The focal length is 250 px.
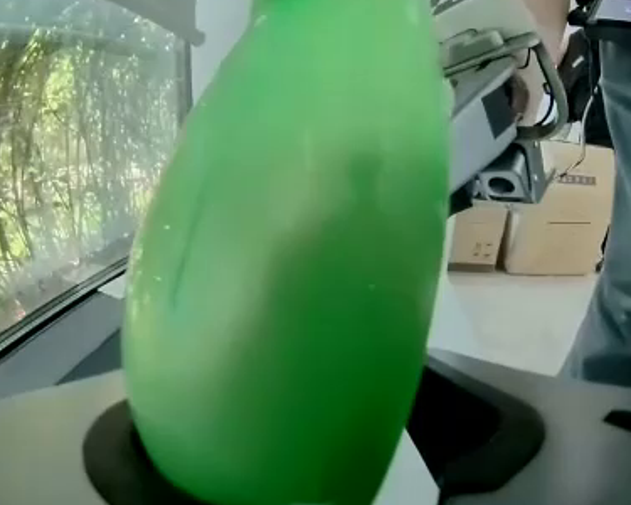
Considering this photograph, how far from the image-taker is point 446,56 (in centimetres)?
11.7

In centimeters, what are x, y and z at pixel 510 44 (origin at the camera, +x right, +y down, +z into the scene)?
(10.2, -10.6, 8.6)

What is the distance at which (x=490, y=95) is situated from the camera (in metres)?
0.082

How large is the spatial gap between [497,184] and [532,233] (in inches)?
61.34

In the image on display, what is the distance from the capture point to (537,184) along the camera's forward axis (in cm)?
13.2

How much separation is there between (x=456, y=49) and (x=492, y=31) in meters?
0.024

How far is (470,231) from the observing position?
1178mm

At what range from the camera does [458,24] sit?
0.341 feet

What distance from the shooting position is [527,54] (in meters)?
0.090

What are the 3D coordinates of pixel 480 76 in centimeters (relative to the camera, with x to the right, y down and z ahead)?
(7.9, -8.3, 9.1)

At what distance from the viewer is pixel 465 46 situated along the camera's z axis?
0.343ft

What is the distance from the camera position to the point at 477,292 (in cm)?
115.4

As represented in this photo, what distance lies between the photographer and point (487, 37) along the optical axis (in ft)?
0.304

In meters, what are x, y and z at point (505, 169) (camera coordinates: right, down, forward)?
(0.117, -0.049, 0.128)
